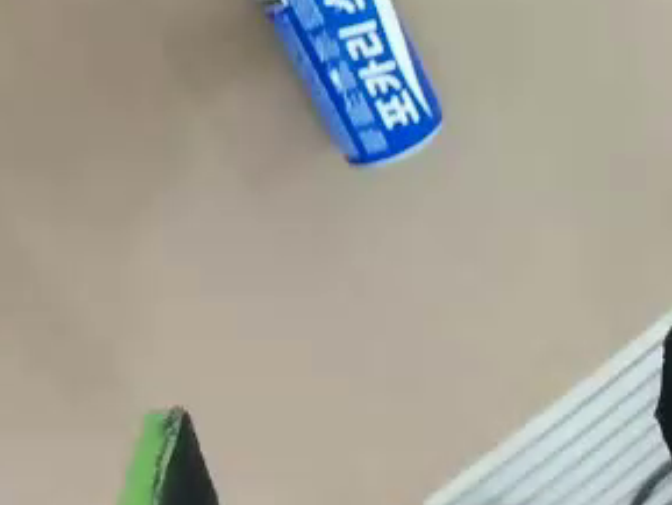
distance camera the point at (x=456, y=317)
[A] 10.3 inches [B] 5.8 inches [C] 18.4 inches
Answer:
C
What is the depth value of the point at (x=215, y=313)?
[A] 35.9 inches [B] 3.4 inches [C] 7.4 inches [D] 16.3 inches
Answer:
D
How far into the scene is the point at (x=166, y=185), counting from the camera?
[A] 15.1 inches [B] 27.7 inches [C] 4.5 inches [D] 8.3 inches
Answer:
A
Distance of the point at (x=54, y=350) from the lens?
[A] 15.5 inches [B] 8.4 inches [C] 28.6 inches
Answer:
A
